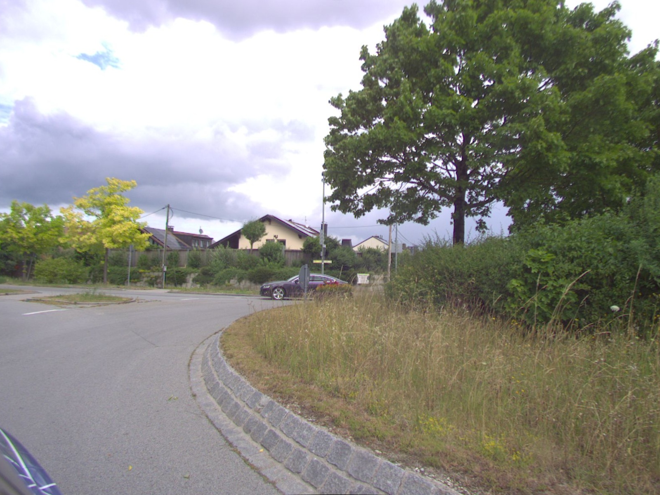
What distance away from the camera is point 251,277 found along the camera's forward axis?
30.2 meters

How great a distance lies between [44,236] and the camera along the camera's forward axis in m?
32.7

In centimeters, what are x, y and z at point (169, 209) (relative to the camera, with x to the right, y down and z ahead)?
(-1293, -295, 3363)

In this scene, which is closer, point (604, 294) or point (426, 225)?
point (604, 294)

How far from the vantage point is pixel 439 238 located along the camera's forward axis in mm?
8714

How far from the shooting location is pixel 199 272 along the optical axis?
107 feet

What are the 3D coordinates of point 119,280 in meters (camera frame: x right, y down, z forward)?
(-17.83, 2.73, 35.35)

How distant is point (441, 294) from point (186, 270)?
30.4 metres

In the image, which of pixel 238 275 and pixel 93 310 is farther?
pixel 238 275

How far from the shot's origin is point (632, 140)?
30.9 ft

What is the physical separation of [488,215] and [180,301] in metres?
17.4

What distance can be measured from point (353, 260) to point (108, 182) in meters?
18.2

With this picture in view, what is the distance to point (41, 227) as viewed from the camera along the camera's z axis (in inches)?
1283

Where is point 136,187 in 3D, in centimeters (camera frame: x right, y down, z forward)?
(-1353, -411, 2913)

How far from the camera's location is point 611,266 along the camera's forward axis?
531cm

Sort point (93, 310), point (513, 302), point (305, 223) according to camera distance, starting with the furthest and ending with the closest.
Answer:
1. point (305, 223)
2. point (93, 310)
3. point (513, 302)

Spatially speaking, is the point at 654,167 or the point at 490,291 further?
the point at 654,167

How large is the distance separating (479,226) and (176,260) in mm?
30878

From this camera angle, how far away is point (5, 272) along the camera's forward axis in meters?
40.6

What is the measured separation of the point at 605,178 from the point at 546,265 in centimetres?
416

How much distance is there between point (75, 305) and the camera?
17.0 meters

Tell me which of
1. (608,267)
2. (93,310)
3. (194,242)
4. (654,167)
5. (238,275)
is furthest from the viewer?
(194,242)

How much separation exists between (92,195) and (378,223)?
23147 millimetres
